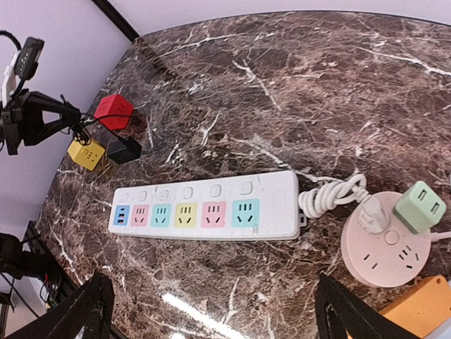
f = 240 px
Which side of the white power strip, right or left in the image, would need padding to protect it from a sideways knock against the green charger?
right
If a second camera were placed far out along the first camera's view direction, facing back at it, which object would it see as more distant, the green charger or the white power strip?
the green charger
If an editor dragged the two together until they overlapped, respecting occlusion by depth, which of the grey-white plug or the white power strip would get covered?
the white power strip
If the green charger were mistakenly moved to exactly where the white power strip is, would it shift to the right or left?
left
